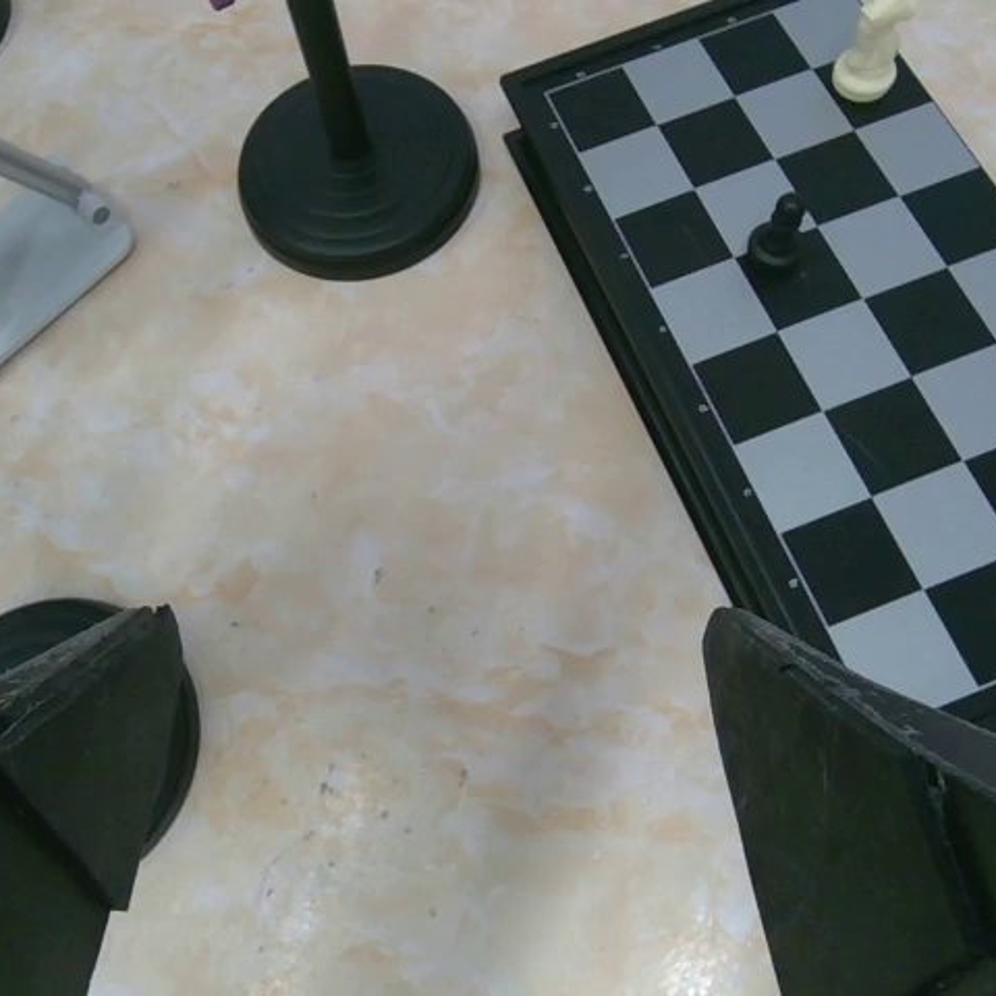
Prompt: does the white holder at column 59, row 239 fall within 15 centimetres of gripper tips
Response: No.

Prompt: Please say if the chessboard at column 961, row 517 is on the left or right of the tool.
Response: right

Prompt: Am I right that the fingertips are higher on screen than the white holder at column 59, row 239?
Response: No.

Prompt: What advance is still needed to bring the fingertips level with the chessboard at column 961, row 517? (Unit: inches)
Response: 5

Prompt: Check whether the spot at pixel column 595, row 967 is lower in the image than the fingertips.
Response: Yes.

